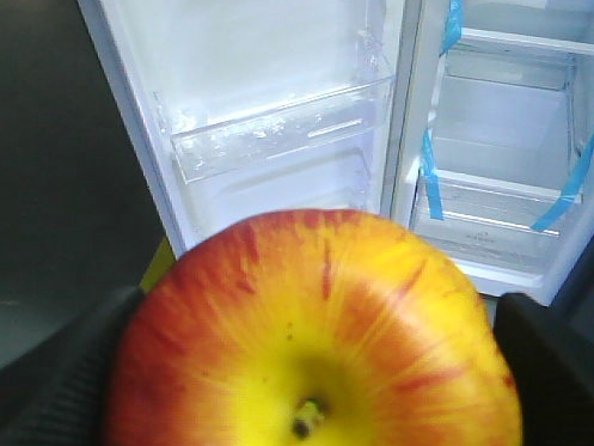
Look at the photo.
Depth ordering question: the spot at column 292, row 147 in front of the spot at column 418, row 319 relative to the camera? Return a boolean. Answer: False
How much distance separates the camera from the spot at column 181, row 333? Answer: Its depth is about 0.095 metres.
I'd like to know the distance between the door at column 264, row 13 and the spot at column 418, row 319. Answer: Looks like 0.603 metres.
